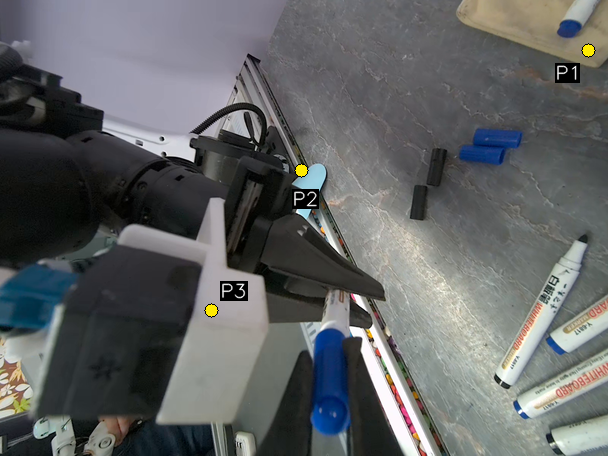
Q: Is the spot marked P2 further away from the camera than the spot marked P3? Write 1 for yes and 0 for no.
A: 1
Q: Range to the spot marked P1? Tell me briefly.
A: Depth: 6.4 inches.
